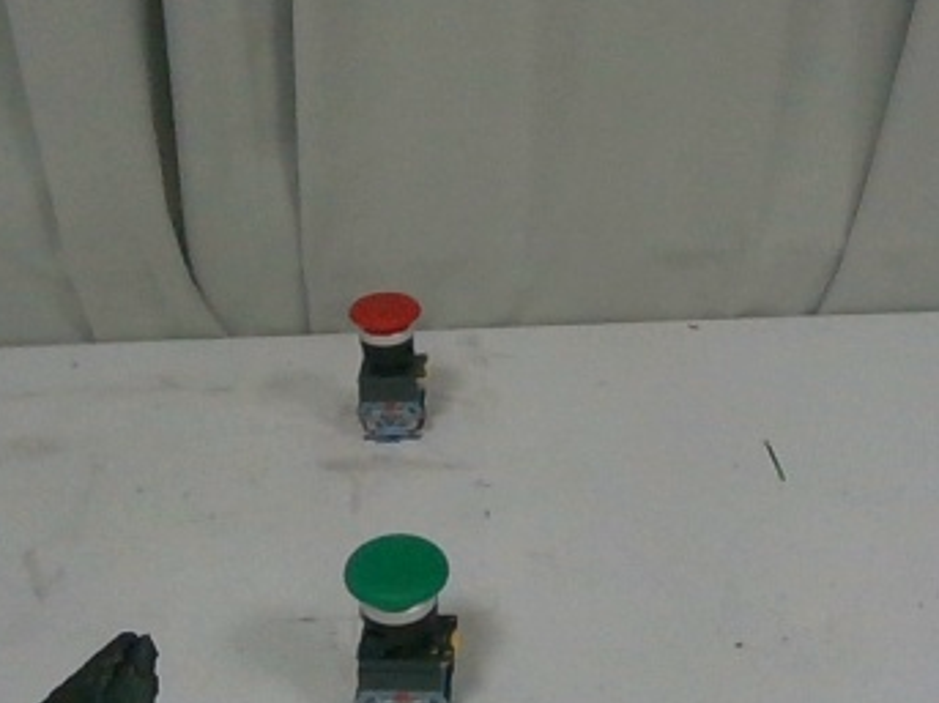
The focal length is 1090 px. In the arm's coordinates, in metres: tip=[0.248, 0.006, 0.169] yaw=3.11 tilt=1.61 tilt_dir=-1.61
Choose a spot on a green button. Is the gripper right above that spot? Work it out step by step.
Green button: pixel (403, 630)
Spot straight below the gripper: below the image
Gap right in the image: about -0.037 m
Gap up in the image: about 0.232 m
Image right, in the arm's axes = (cos(yaw), sin(yaw)) = (cos(3.11), sin(3.11)) = (-1.000, 0.032)
Image up, in the arm's axes = (-sin(yaw), cos(yaw)) = (-0.032, -1.000)
Move = gap right * image right + gap up * image up = -0.037 * (-1.000, 0.032) + 0.232 * (-0.032, -1.000) = (0.030, -0.233) m
Goal = tip + move = (0.248, 0.006) + (0.030, -0.233) = (0.278, -0.227) m
Distance to move = sqrt(0.030^2 + (-0.233)^2) = 0.235 m
Lined up (within 0.02 m)? 0.235 >= 0.02, so no
